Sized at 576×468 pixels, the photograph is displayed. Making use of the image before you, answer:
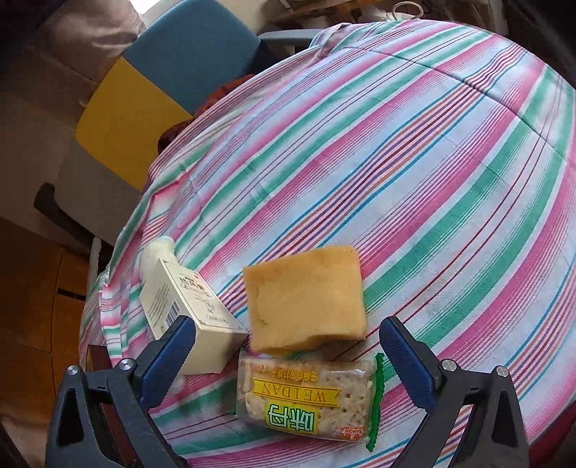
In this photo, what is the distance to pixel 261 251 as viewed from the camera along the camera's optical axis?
18.5cm

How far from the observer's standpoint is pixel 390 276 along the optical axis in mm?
127

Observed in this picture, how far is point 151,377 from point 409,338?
10.6 cm

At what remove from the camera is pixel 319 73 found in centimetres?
23.1

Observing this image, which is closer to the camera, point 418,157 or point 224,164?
point 418,157

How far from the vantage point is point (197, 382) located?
0.574ft

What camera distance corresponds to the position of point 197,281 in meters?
0.193

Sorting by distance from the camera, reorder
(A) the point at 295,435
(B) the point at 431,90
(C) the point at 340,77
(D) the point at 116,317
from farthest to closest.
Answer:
1. (D) the point at 116,317
2. (C) the point at 340,77
3. (B) the point at 431,90
4. (A) the point at 295,435

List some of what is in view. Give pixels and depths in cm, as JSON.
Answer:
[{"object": "yellow sponge", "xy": [306, 299], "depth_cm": 11.8}, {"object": "cracker pack", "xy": [306, 396], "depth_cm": 10.8}]

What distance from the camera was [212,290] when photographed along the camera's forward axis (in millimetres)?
201

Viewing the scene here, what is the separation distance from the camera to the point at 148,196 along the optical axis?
28.4 cm

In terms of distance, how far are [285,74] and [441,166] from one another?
1.097 feet

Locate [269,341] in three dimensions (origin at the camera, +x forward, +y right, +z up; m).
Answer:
(0.116, -0.010, -0.050)

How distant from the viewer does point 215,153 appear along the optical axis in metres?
0.278

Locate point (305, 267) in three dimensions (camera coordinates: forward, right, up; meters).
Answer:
(0.128, 0.011, -0.009)

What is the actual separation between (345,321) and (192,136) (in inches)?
13.62

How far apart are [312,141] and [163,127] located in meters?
0.717

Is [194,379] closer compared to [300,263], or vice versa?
[300,263]
